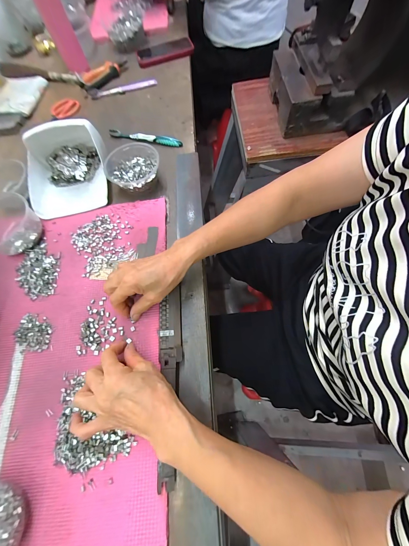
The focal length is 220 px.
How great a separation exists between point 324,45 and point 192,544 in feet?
2.684

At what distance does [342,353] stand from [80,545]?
0.372 meters

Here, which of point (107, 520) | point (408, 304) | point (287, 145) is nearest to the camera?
point (408, 304)

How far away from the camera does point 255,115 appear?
0.564 metres

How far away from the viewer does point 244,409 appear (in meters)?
0.894

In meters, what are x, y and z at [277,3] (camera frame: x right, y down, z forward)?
(0.267, -0.985, 0.791)

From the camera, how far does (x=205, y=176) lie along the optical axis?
1374 millimetres

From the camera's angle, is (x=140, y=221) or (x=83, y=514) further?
(x=140, y=221)

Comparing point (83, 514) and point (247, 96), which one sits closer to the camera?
point (83, 514)

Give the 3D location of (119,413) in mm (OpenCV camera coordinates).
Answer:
(-93, 155, 238)

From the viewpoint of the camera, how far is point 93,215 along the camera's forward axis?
0.427 meters

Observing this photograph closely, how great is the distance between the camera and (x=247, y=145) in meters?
0.524

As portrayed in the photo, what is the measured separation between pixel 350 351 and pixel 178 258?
0.751 feet

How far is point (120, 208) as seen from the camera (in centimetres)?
42.7

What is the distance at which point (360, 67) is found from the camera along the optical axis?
44.1 cm

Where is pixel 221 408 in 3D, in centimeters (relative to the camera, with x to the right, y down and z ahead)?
(6.8, 55.5, 88.7)

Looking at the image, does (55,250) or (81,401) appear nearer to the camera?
(81,401)

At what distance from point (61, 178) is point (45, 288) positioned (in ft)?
0.826

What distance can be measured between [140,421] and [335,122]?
0.675 metres

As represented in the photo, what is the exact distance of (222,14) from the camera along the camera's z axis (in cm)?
80.1

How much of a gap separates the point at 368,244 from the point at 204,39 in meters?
1.115

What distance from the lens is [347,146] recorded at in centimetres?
26.9

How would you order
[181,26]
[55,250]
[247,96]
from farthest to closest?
[181,26], [247,96], [55,250]
